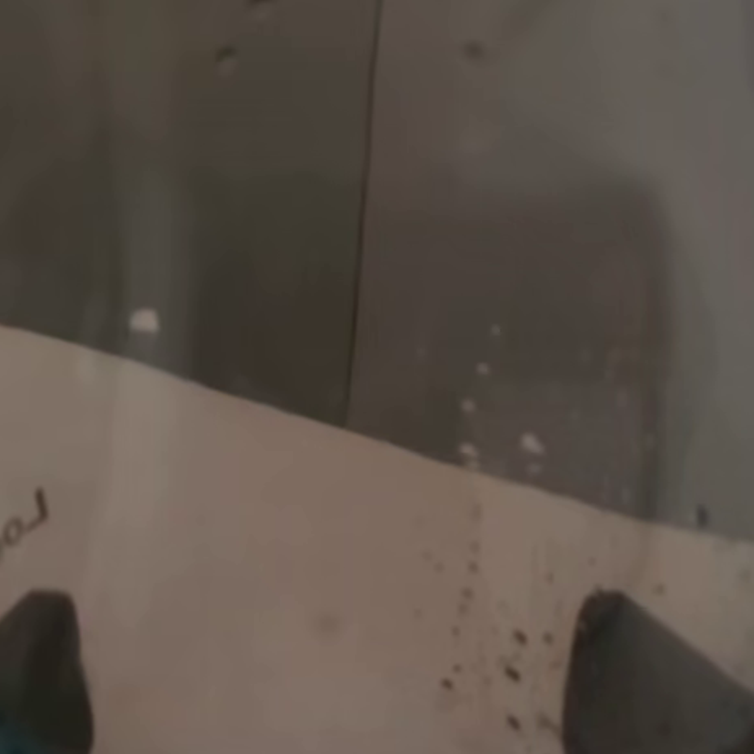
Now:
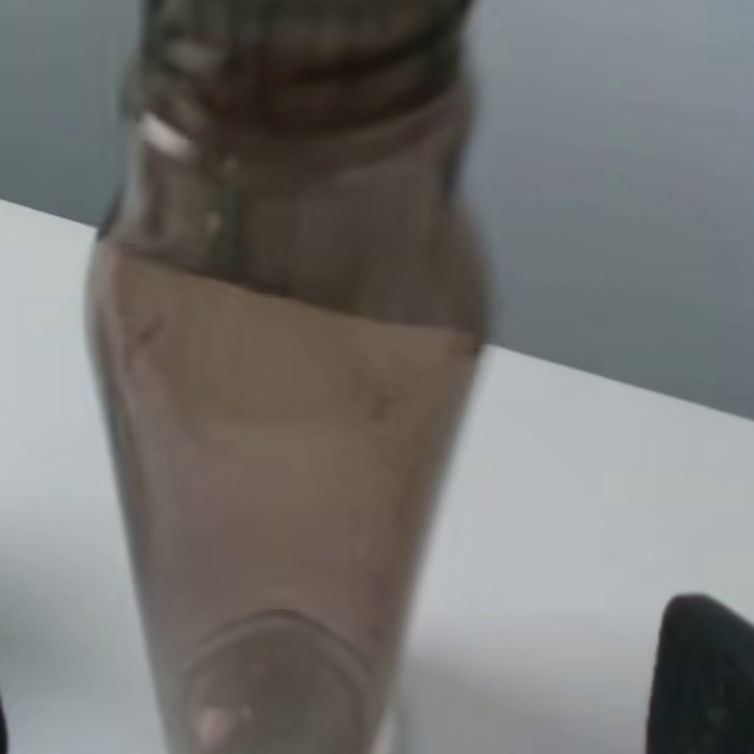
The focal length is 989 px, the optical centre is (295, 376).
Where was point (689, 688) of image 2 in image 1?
on the gripper
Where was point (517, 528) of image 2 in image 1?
out of view
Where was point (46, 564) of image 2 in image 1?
out of view
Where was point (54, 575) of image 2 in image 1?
out of view
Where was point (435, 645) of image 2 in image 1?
out of view
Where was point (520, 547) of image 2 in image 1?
out of view
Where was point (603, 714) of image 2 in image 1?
out of view
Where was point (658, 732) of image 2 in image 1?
on the gripper
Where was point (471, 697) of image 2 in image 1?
out of view
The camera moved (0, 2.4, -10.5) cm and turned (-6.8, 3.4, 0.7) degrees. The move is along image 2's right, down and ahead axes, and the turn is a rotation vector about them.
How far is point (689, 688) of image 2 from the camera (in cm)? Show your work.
In image 1: it moves with the camera, so can't triangulate
Estimated depth ≈ 10.8 cm
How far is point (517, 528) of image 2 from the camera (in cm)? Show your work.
In image 1: out of view, so can't triangulate
Estimated depth ≈ 34.7 cm
